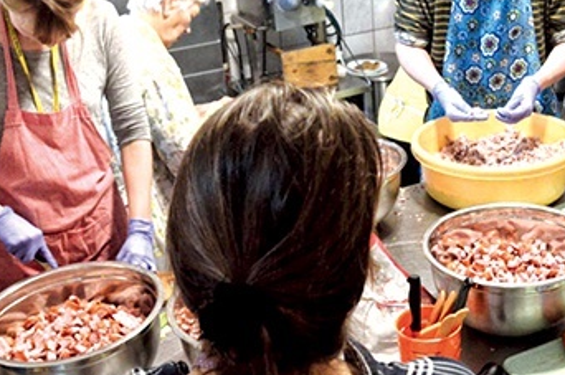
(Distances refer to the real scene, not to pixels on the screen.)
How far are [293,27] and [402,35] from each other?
147 centimetres

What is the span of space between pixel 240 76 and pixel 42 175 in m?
2.71

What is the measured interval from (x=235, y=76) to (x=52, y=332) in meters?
3.40

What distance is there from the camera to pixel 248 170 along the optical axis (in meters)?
0.86

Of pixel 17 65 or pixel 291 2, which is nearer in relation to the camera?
pixel 17 65

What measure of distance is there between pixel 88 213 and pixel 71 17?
58 cm

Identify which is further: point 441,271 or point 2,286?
point 2,286

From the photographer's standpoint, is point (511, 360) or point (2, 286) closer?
point (511, 360)

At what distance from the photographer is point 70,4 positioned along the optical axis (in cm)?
200

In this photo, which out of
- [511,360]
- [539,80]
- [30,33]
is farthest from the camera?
[539,80]

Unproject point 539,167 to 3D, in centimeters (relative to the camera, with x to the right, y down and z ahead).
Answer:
(71, -6, 210)

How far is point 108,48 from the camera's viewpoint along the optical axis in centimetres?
232

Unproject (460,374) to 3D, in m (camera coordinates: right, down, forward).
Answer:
(0.25, 0.26, 1.06)

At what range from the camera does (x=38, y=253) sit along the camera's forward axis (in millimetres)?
2173

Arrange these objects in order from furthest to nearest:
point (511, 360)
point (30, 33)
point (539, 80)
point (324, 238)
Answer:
point (539, 80) > point (30, 33) > point (511, 360) > point (324, 238)

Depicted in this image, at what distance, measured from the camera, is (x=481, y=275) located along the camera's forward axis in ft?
5.60

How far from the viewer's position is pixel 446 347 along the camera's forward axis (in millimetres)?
1530

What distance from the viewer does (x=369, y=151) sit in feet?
3.05

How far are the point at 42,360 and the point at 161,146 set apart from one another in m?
1.14

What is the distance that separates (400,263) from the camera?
2.07 metres

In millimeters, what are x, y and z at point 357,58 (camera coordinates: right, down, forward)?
(484, -827, 4974)

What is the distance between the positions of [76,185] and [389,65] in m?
3.02

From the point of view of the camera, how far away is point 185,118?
8.58ft
